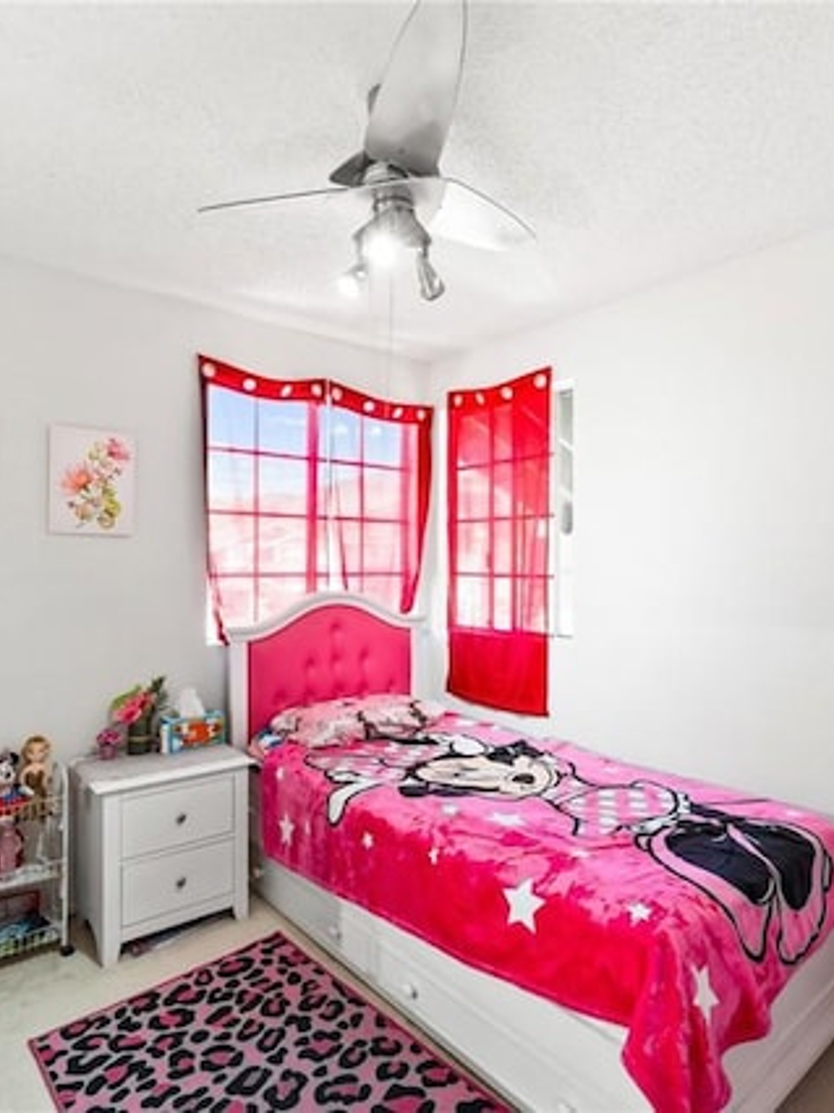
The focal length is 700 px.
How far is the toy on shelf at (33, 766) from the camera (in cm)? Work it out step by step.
Endpoints: (37, 734), (35, 798)
Real span ≈ 24.4 cm
Span in pixels = √((37 − 35)² + (798 − 734)²) = 64 px
Distance = focal length × real span / span in pixels = 700 × 24.4 / 64 = 266.9 cm
